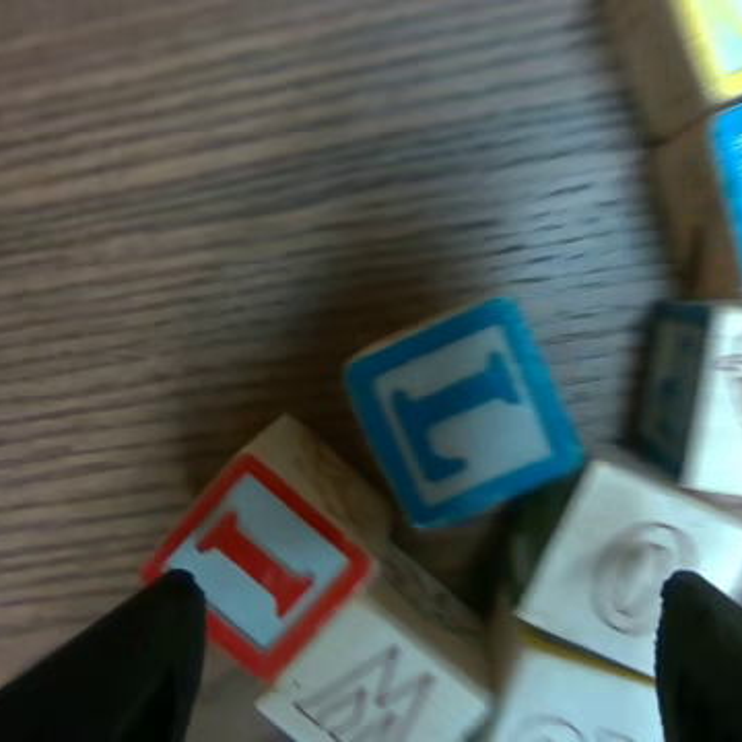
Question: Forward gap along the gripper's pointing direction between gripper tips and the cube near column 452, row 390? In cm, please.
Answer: 2.2 cm

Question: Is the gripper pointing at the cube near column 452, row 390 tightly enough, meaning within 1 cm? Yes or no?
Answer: no

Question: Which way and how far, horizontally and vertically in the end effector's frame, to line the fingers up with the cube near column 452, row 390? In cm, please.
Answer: right: 0.6 cm; up: 2.4 cm

